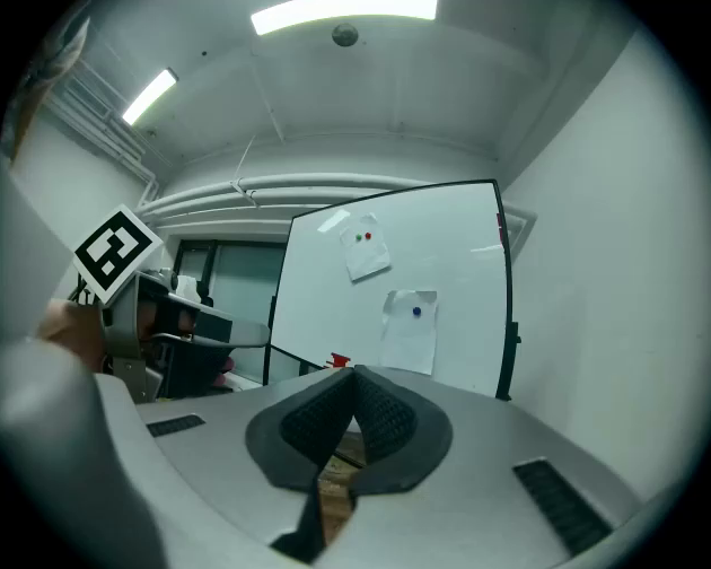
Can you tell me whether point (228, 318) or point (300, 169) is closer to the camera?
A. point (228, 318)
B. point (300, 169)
A

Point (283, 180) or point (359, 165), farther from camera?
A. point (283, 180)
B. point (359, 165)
B

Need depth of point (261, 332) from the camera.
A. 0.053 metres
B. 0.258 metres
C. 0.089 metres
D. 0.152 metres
D

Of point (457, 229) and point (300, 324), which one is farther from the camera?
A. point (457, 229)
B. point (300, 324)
B

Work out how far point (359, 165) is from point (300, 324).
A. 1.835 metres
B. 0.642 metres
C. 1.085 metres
A

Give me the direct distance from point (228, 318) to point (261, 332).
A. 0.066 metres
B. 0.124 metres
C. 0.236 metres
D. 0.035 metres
D

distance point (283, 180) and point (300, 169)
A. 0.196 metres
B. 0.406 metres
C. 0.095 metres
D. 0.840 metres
D

